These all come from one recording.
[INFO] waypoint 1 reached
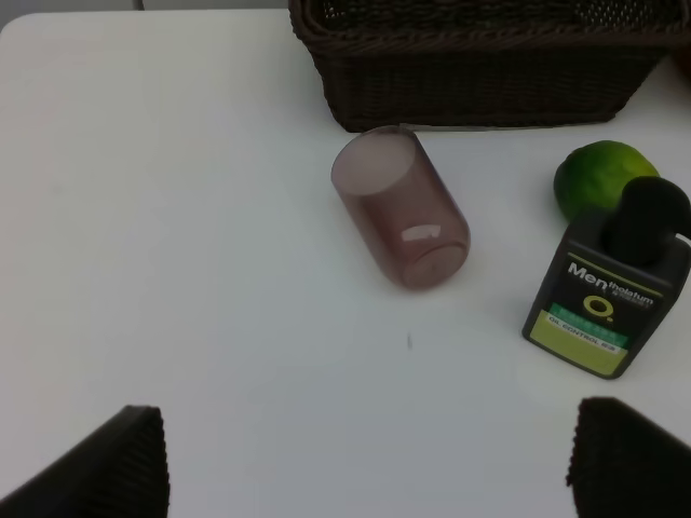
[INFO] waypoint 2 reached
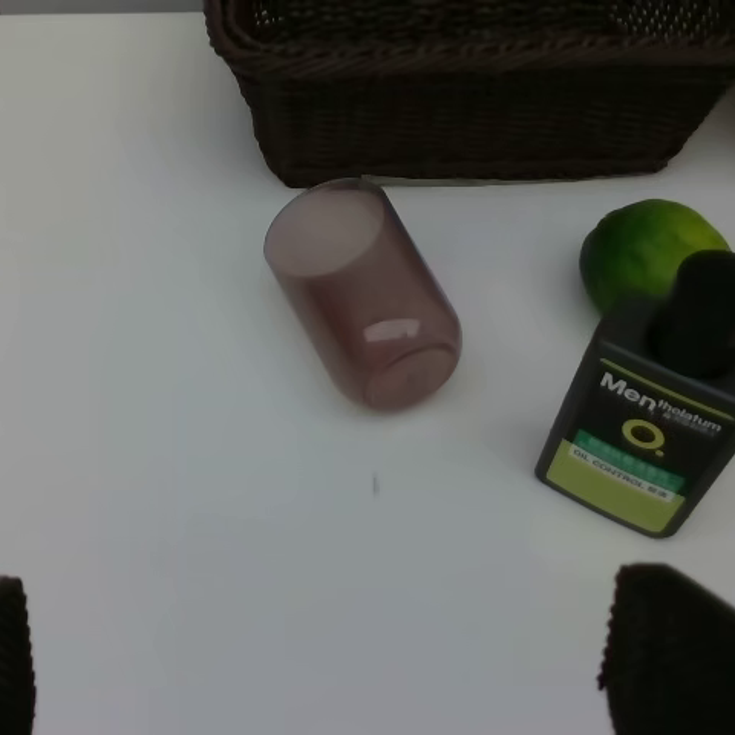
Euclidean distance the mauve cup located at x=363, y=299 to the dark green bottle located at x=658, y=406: 5.1 inches
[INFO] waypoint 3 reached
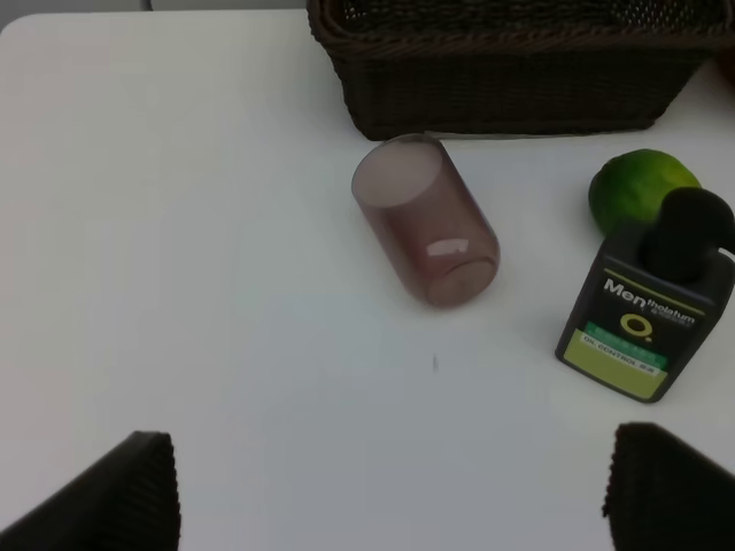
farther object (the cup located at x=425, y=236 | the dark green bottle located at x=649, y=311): the cup
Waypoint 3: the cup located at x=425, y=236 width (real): 2.3 inches
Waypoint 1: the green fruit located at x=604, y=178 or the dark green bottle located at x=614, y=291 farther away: the green fruit
